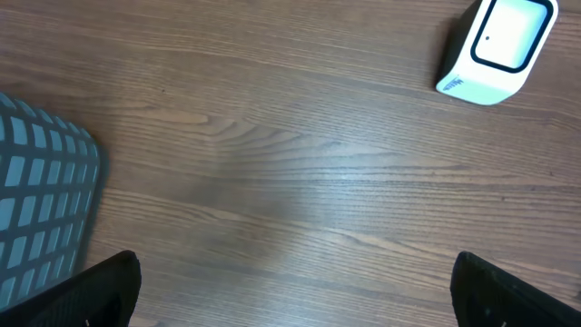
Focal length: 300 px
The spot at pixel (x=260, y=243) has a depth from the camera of 15.8 in.
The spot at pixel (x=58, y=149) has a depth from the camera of 11.3 in.
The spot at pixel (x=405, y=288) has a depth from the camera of 15.8 in.
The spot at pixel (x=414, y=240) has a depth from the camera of 16.0 in.
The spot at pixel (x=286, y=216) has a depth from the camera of 15.9 in.
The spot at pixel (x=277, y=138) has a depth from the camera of 16.2 in.
